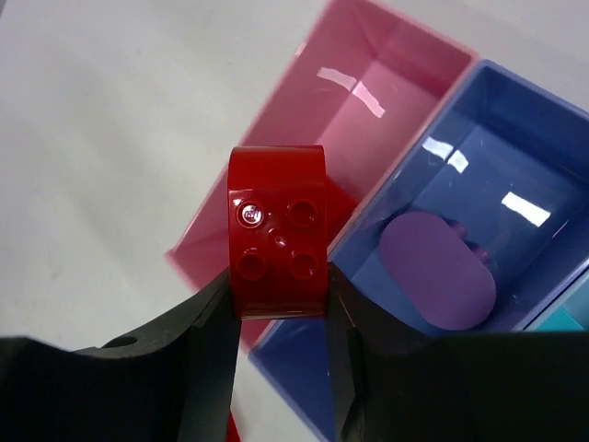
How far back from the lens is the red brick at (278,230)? ~4.6 in.
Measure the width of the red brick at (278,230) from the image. ~1.2 in.
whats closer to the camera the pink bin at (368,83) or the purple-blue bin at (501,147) The purple-blue bin.
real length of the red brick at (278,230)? ~2.2 in.
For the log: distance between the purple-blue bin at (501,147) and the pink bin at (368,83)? ~3.4 in.
